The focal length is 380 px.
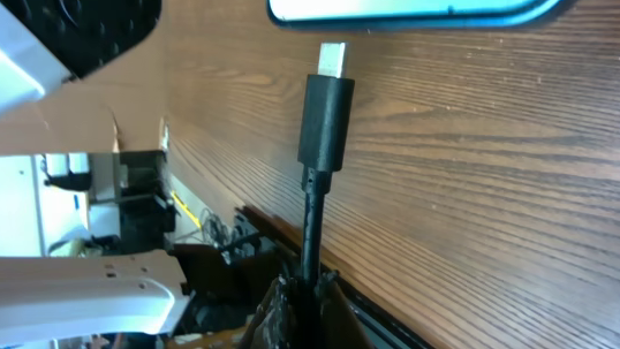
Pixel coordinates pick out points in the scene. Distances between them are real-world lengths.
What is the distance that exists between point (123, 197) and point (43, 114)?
4.102 meters

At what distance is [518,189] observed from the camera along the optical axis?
258 millimetres

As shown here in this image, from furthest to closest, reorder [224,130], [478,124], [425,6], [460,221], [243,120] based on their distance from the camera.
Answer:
[224,130] > [243,120] > [460,221] > [478,124] > [425,6]

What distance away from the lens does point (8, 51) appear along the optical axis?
17.5 centimetres

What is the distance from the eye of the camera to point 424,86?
0.309 meters

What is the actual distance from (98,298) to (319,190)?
11.70 inches

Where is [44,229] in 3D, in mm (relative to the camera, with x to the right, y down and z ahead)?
(-2702, 562, 3836)

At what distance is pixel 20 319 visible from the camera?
276 millimetres

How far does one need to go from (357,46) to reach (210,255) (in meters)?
0.267

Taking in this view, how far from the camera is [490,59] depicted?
26.2 cm

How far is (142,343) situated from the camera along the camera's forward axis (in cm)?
169.8

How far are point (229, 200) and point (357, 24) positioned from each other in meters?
0.590

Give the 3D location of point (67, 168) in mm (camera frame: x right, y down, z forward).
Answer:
(-882, -21, 1364)

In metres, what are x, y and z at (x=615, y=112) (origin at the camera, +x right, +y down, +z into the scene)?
(0.176, -0.036, 0.209)

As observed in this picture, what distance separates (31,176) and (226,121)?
13.161 ft

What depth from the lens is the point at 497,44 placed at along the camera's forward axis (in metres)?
0.257

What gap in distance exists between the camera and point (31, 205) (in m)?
3.738

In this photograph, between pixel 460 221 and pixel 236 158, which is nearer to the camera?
pixel 460 221

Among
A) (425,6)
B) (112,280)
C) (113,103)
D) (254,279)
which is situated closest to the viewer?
(425,6)

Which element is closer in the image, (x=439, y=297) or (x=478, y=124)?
(x=478, y=124)

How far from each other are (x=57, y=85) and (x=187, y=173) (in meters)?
0.630

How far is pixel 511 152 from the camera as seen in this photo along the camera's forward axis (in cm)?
25.9

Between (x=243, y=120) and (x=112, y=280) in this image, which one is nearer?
(x=112, y=280)
